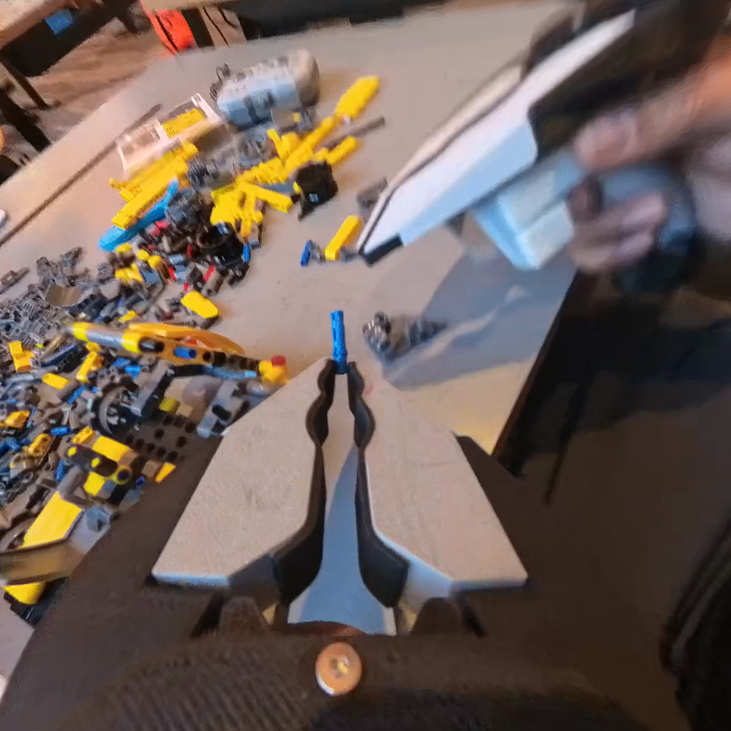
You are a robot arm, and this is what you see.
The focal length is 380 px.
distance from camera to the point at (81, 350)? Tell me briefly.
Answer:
Roughly 28.0 cm.
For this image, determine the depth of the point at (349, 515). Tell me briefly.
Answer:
Depth: 17.2 cm.
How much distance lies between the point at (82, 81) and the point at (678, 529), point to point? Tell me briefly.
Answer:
approx 487.0 cm
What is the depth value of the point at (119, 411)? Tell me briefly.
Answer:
Roughly 21.2 cm from the viewpoint.
